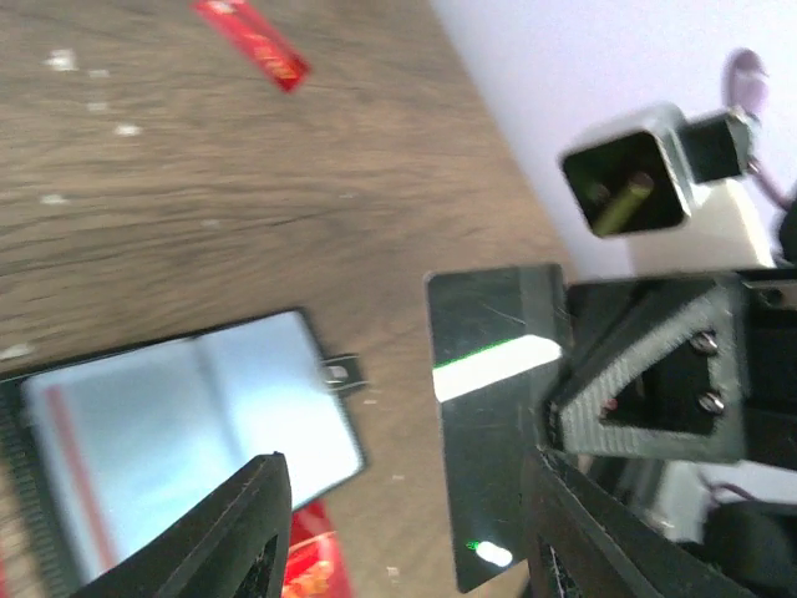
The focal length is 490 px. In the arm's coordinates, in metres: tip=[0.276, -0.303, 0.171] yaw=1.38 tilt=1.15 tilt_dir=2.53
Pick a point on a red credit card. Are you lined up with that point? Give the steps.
Red credit card: at (278, 59)
Where the gripper would land, going straight down: (140, 544)
Error right in the picture ~ 0.012 m
Error up in the picture ~ 0.345 m
Picture right, in the arm's axes = (cos(yaw), sin(yaw)) = (cos(1.38), sin(1.38)) = (0.190, 0.982)
Picture up, in the arm's axes = (-sin(yaw), cos(yaw)) = (-0.982, 0.190)
Move = error right * picture right + error up * picture up = 0.012 * (0.190, 0.982) + 0.345 * (-0.982, 0.190) = (-0.337, 0.077) m
New position = tip + move = (0.276, -0.303) + (-0.337, 0.077) = (-0.061, -0.226) m
Distance to move = sqrt((-0.337)**2 + 0.077**2) = 0.346 m
Lined up (within 0.02 m)? 0.346 >= 0.02, so no
